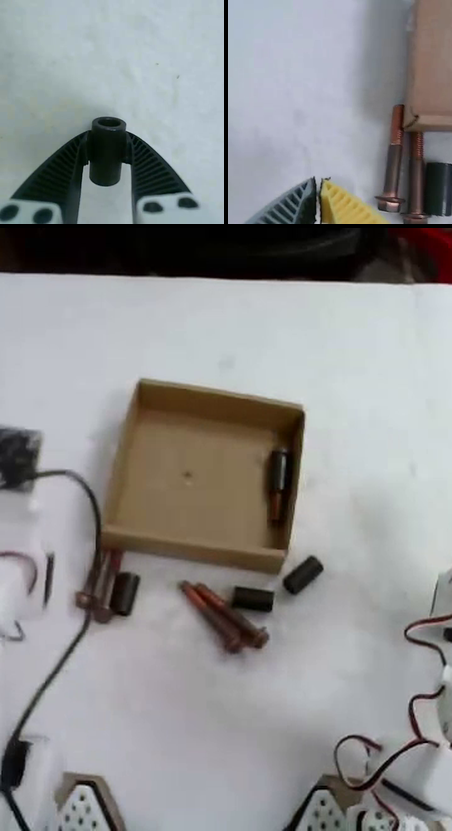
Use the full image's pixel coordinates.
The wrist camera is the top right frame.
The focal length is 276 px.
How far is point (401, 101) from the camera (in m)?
0.21
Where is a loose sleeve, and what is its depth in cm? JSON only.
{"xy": [439, 189], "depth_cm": 18.1}
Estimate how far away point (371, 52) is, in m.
0.22
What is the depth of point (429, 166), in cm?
18.8
